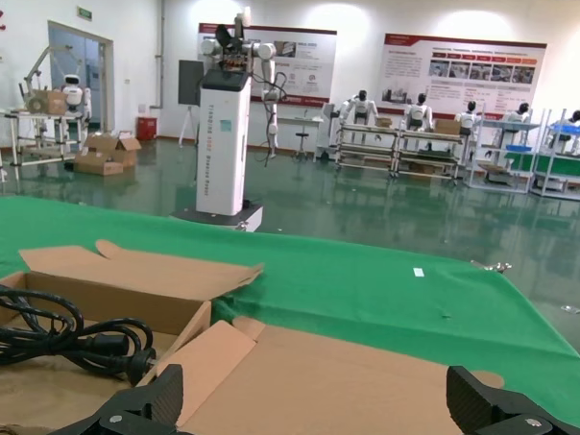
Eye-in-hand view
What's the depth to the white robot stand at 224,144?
about 252.5 centimetres
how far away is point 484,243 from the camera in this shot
about 335.4 centimetres
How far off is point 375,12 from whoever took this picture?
about 599.2 centimetres
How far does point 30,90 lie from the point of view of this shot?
about 474.9 centimetres
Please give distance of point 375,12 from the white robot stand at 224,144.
about 480.1 centimetres
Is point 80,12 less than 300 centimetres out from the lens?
no
